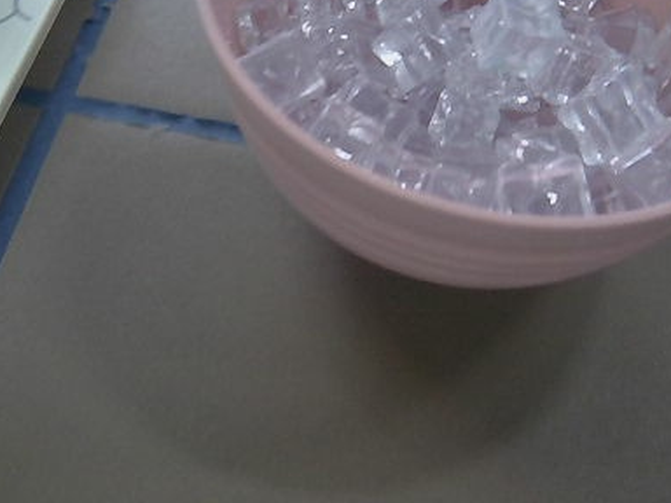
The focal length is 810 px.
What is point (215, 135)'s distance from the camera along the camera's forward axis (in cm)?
33.9

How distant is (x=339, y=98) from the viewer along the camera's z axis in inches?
10.76

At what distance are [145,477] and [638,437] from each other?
0.552 feet

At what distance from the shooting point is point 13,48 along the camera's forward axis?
351 mm

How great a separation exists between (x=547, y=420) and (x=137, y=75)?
0.721 ft

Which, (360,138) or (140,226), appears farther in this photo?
(140,226)

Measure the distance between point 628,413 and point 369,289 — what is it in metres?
0.102

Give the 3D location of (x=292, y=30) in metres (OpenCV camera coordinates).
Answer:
(-0.015, -0.078, 0.286)

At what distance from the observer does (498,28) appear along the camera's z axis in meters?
0.279

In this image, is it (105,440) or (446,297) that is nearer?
(105,440)

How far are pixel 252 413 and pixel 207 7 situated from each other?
13.2 centimetres

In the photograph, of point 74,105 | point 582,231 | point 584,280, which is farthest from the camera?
point 74,105

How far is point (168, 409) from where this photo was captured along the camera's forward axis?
0.893 ft

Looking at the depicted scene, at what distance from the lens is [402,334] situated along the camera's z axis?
0.296m

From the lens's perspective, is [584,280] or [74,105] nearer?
[584,280]

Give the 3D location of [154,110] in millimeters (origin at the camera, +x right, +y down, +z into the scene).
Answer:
(-76, -59, 342)

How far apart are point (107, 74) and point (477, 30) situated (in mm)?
160

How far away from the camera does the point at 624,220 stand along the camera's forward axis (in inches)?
8.44

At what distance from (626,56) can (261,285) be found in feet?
0.529

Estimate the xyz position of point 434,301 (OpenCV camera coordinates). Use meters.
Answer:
(0.037, 0.019, 0.306)

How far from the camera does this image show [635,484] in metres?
0.274

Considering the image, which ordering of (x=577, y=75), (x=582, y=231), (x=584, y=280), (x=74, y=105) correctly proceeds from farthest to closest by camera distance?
(x=74, y=105)
(x=584, y=280)
(x=577, y=75)
(x=582, y=231)

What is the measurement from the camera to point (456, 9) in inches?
12.64
